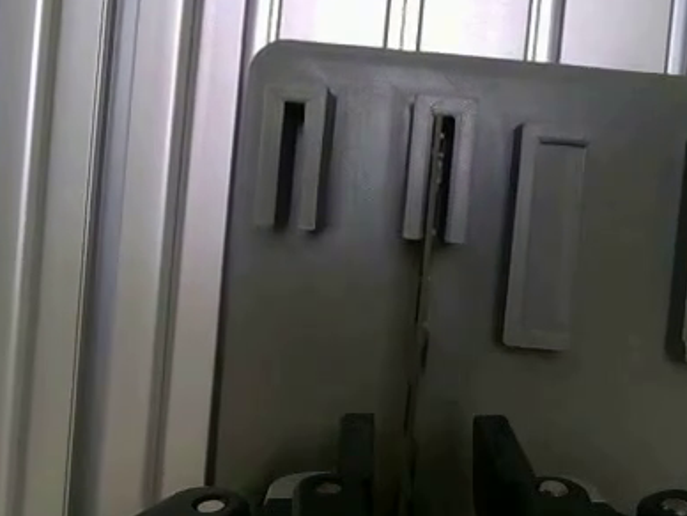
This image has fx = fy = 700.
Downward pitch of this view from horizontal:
85°
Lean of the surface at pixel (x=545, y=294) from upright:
87°
